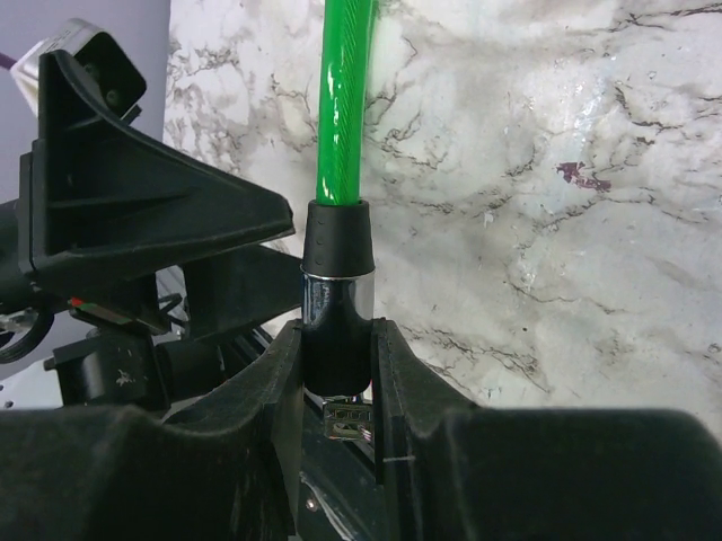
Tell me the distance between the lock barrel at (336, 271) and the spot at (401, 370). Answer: 1.4 inches
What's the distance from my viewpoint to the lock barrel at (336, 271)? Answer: 4.7 inches
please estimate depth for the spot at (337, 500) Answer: 13.9 inches
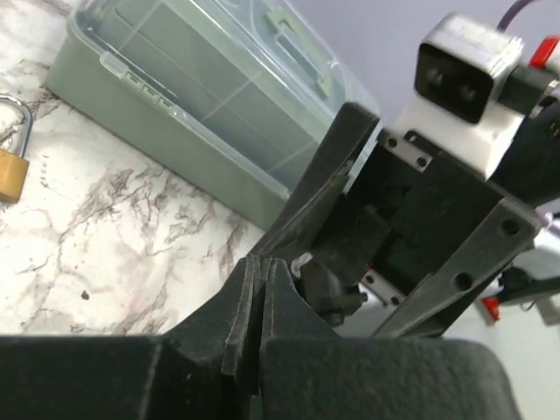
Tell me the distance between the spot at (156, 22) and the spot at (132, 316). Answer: 11.7 inches
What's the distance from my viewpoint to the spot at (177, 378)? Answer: 1.8 inches
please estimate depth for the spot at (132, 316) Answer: 16.8 inches
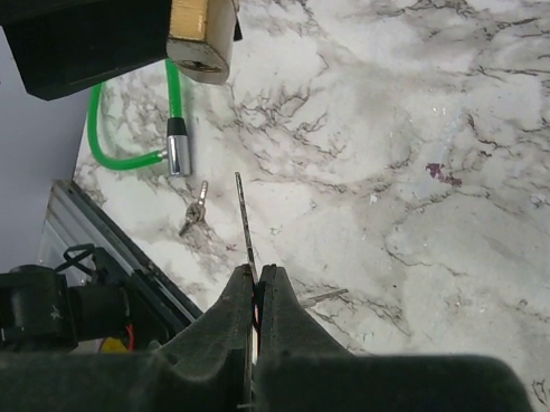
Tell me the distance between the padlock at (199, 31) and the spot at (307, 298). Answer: 10.4 inches
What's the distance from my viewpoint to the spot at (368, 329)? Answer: 11.7 inches
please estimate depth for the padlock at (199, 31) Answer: 4.0 inches
